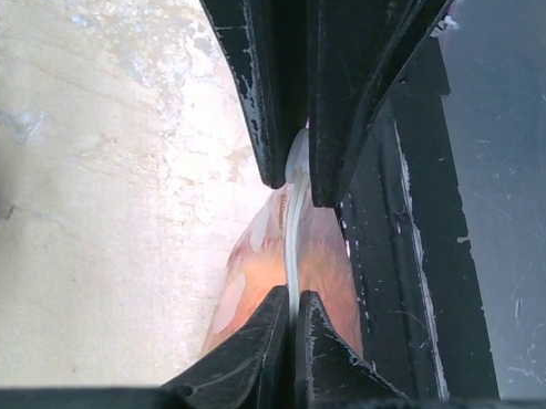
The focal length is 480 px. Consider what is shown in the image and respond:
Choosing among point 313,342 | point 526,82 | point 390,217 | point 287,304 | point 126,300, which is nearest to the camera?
point 313,342

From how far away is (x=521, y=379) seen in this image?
1.215 ft

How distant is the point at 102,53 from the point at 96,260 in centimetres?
19.1

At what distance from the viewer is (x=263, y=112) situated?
0.351ft

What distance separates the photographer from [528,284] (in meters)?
0.396

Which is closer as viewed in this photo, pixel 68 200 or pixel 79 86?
pixel 68 200

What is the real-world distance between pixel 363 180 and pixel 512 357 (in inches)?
7.71

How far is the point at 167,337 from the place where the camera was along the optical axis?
37.5 centimetres

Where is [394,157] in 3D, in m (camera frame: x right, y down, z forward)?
(0.112, -0.043, 0.429)

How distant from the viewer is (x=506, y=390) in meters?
0.367

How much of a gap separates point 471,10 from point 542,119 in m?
0.138

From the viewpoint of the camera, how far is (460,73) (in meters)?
0.461

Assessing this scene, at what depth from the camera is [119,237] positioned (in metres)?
0.398

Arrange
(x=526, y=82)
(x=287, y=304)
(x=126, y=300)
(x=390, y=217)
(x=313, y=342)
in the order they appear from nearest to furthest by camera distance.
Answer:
1. (x=313, y=342)
2. (x=287, y=304)
3. (x=126, y=300)
4. (x=390, y=217)
5. (x=526, y=82)

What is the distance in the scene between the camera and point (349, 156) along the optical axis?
0.108 meters

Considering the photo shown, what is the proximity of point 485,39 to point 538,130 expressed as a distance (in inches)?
4.37

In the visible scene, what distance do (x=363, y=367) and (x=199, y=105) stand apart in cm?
38.5

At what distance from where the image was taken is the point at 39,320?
37.5cm

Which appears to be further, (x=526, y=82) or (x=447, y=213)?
(x=526, y=82)

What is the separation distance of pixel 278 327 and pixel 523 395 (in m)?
0.354

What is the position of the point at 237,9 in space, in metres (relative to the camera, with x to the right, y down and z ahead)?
(-0.006, -0.035, 0.088)

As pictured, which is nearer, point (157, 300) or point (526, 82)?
point (157, 300)

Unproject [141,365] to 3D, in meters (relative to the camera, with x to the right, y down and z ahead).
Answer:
(-0.099, 0.122, 0.368)
